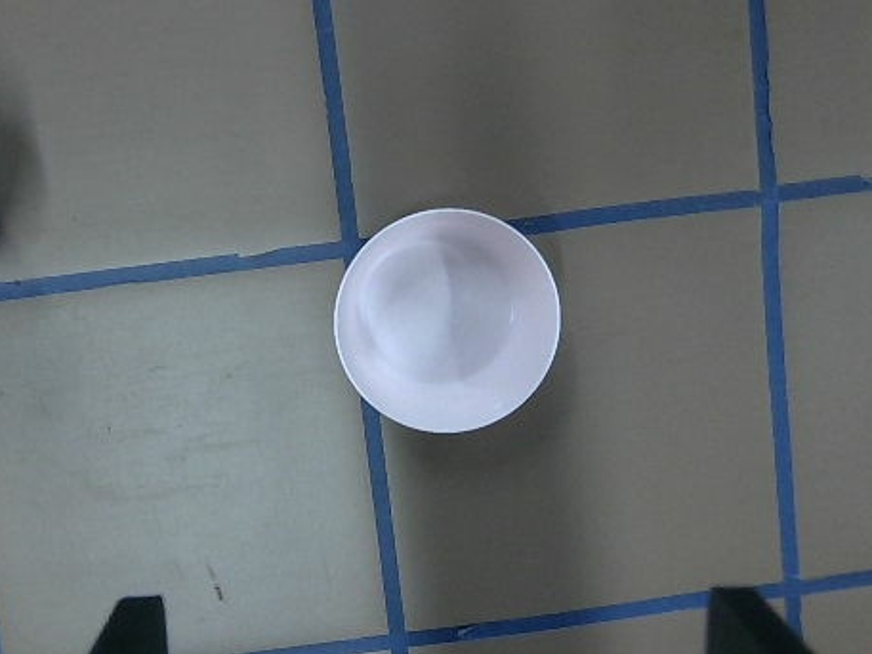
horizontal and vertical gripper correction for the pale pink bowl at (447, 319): right by 1.3in / up by 0.1in
